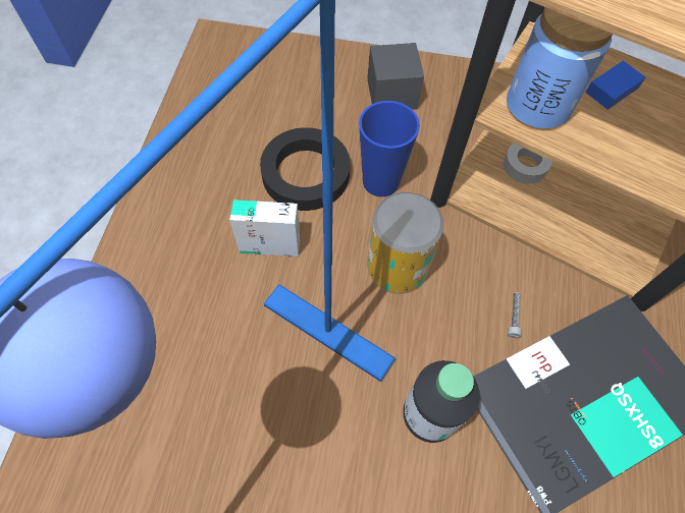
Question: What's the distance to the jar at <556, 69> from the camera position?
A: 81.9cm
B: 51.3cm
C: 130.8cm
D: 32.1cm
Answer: B

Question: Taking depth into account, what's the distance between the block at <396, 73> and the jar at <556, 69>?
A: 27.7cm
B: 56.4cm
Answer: A

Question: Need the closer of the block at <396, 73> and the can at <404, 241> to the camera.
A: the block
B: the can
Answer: B

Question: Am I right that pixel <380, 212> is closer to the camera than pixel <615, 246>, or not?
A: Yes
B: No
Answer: A

